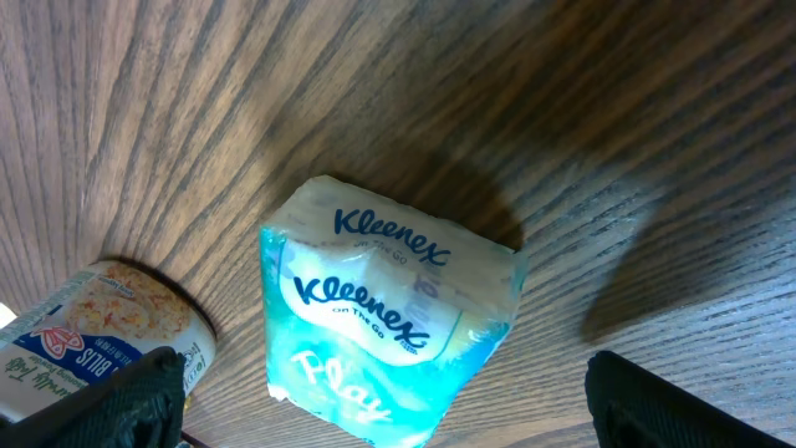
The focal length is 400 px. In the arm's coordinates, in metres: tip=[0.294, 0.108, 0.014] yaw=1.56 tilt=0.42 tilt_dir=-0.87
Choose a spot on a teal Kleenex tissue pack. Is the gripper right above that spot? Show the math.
Teal Kleenex tissue pack: at (379, 326)
Spot straight below the gripper: (393, 370)
Offset right in the picture: about -0.002 m
Offset up in the picture: about 0.019 m
Picture right, in the arm's axes = (cos(yaw), sin(yaw)) = (cos(1.56), sin(1.56)) = (0.011, 1.000)
Picture up, in the arm's axes = (-sin(yaw), cos(yaw)) = (-1.000, 0.011)
Move = offset right * picture right + offset up * picture up = -0.002 * (0.011, 1.000) + 0.019 * (-1.000, 0.011) = (-0.019, -0.002) m
New position = tip + move = (0.294, 0.108) + (-0.019, -0.002) = (0.275, 0.106) m
Length of the move = sqrt((-0.019)^2 + (-0.002)^2) = 0.019 m
Lined up (within 0.02 m)? 0.019 < 0.02, so yes
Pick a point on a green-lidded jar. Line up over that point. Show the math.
Green-lidded jar: at (93, 342)
Spot straight below the gripper: (393, 370)
Offset right in the picture: about -0.105 m
Offset up in the picture: about -0.030 m, after correcting for the viewing angle (in raw pixels, the point is above the landing spot)
Picture right, in the arm's axes = (cos(yaw), sin(yaw)) = (cos(1.56), sin(1.56)) = (0.011, 1.000)
Picture up, in the arm's axes = (-sin(yaw), cos(yaw)) = (-1.000, 0.011)
Move = offset right * picture right + offset up * picture up = -0.105 * (0.011, 1.000) + (-0.030) * (-1.000, 0.011) = (0.029, -0.105) m
New position = tip + move = (0.294, 0.108) + (0.029, -0.105) = (0.323, 0.003) m
Length of the move = sqrt(0.029^2 + (-0.105)^2) = 0.109 m
Already lined up (within 0.02 m)? 0.109 >= 0.02, so no
